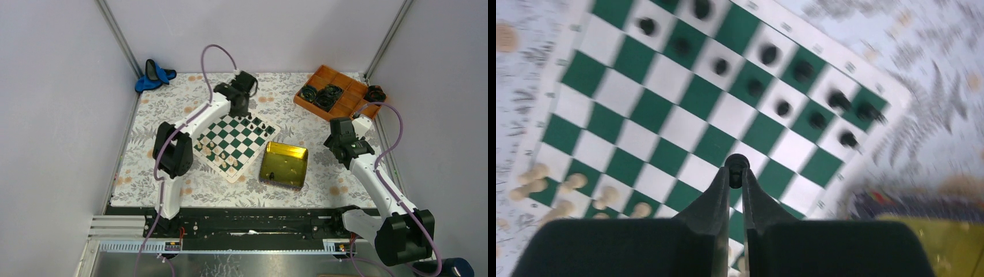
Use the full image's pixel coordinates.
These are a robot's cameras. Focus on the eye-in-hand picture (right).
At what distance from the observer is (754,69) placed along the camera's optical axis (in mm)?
243

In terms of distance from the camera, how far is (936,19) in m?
0.230

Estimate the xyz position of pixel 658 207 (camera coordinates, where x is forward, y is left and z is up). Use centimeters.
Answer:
(28.5, 9.6, -7.7)

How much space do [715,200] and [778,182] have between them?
19.1cm

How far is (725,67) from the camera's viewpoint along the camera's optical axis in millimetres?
241

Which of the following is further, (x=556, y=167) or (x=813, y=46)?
(x=556, y=167)

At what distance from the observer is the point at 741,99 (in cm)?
25.1

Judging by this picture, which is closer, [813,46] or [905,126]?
[813,46]

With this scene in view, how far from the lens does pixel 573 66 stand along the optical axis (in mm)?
244

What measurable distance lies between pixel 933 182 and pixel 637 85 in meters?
0.337

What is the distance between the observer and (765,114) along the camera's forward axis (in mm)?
255

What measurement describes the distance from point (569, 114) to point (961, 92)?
404 mm

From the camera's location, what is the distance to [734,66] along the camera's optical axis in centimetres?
24.3

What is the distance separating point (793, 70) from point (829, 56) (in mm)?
38

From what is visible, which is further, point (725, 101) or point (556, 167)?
point (556, 167)

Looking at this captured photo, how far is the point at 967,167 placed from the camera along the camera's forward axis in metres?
0.269

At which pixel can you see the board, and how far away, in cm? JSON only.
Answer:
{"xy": [668, 121], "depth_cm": 25.8}

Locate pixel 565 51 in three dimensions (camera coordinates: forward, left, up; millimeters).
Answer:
(240, 174, 88)
